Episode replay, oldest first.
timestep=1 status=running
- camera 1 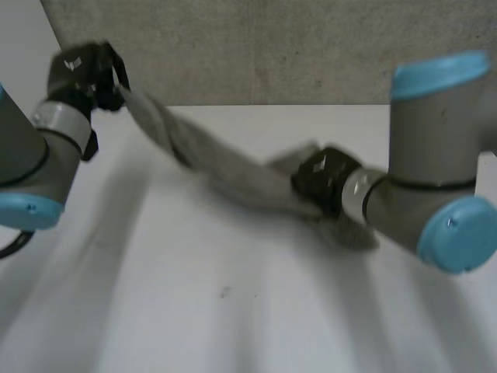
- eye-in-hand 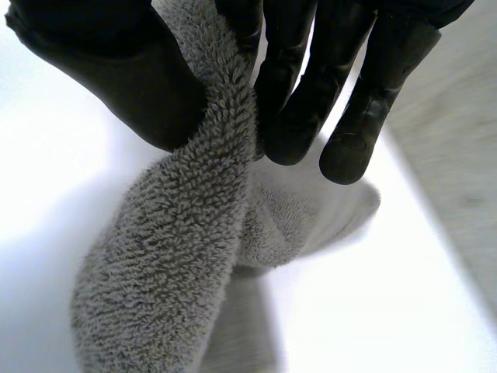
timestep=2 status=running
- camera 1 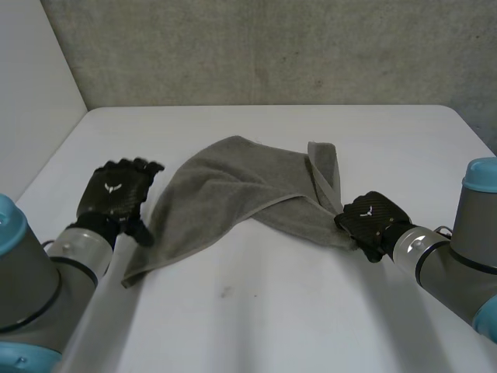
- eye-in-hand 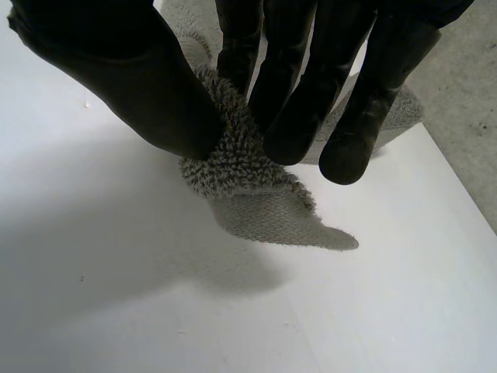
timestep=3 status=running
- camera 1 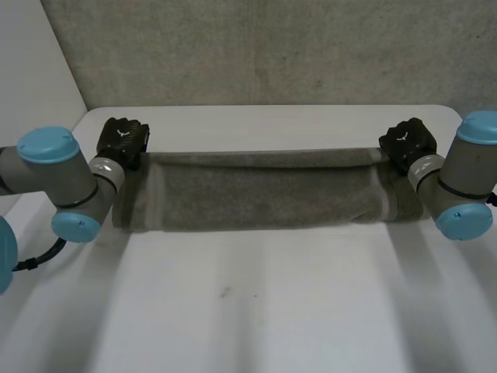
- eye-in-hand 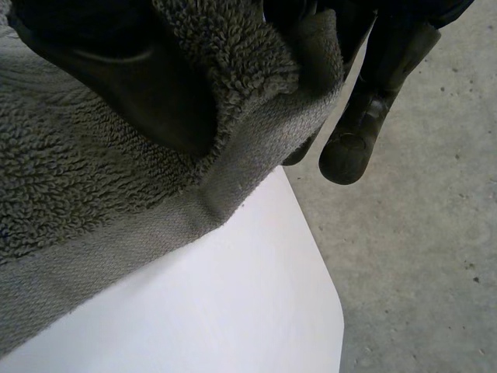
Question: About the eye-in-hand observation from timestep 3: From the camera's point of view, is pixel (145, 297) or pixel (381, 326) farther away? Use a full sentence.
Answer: Depth comparison of pixel (381, 326) and pixel (145, 297): the farther is pixel (381, 326).

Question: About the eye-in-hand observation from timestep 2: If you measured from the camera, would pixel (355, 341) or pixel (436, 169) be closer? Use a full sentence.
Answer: For pixel (355, 341) versus pixel (436, 169), closer to the camera is pixel (355, 341).

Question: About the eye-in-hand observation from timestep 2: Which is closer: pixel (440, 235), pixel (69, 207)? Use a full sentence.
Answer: For pixel (440, 235) versus pixel (69, 207), closer to the camera is pixel (69, 207).

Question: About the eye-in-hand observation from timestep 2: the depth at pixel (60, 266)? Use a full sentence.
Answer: Pixel (60, 266) sits 0.117 metres from the camera.

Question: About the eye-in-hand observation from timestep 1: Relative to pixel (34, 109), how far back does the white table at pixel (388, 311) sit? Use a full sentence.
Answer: Relative to pixel (34, 109), the white table at pixel (388, 311) is further back by 0.139 metres.

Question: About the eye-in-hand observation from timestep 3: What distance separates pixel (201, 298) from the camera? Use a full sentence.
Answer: The camera is separated from pixel (201, 298) by 0.223 metres.

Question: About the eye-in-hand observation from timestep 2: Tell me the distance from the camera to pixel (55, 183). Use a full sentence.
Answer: Pixel (55, 183) is at a depth of 0.129 metres.

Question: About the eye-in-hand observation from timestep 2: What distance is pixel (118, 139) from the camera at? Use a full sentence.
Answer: The distance from the camera to pixel (118, 139) comes out to 0.156 metres.

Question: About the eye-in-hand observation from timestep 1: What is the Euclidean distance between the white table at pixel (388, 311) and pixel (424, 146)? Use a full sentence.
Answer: A string stretched from the white table at pixel (388, 311) to pixel (424, 146) would measure 0.378 metres.

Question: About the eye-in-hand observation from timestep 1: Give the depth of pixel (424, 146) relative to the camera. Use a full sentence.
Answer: Measured from the camera, pixel (424, 146) is 0.598 metres away.

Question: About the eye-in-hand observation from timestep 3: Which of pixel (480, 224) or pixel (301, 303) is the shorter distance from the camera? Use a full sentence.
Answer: For pixel (480, 224) versus pixel (301, 303), closer to the camera is pixel (301, 303).

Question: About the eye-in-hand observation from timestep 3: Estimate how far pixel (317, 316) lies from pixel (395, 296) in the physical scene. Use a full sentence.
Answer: distance from pixel (395, 296) to pixel (317, 316) is roughly 0.177 metres

